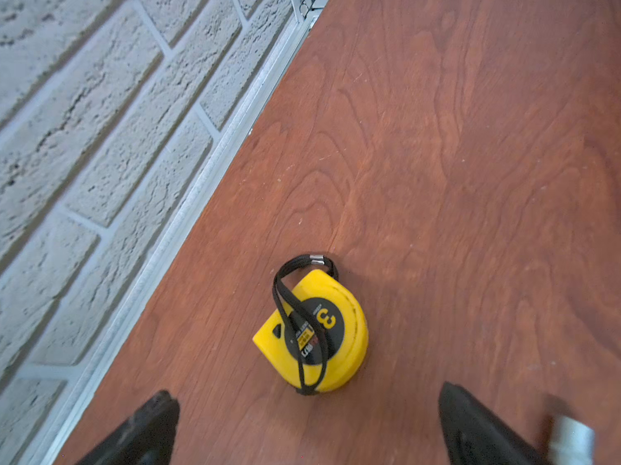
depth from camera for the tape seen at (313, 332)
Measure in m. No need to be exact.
0.15
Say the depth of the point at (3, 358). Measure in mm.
210
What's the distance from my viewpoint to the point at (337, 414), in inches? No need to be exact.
6
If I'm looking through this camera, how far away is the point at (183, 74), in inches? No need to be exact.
11
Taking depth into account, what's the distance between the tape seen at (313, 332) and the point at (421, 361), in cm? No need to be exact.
6
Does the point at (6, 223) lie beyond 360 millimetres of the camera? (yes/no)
No
